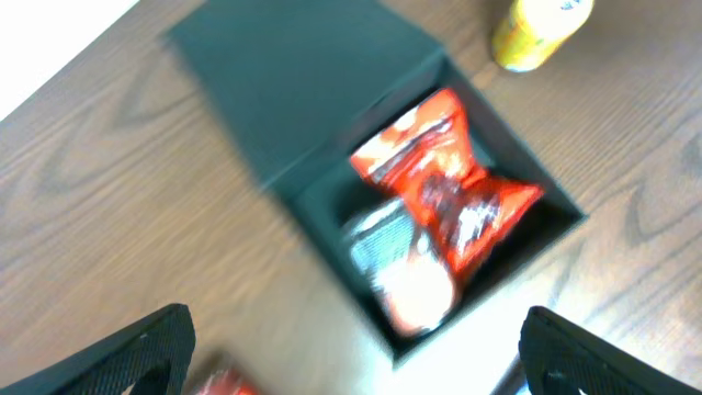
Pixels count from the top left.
Question: What depth would a depth sensor at the camera report for the point at (361, 367) in cm? Round it.
Answer: 36 cm

Question: I want to know how far the point at (173, 195) is from the camera. Measure in cm. Round it.
Answer: 39 cm

Question: Tell me how far it is between the point at (173, 195) and the point at (554, 156). Measure in cm. Round it.
Answer: 41 cm

Question: Judging from the image, how far is the point at (361, 367) from the point at (411, 266) in cm? Round it.
Answer: 14 cm

Question: Say which is more distant from the camera: the point at (411, 266) or the point at (554, 156).
Answer: the point at (554, 156)

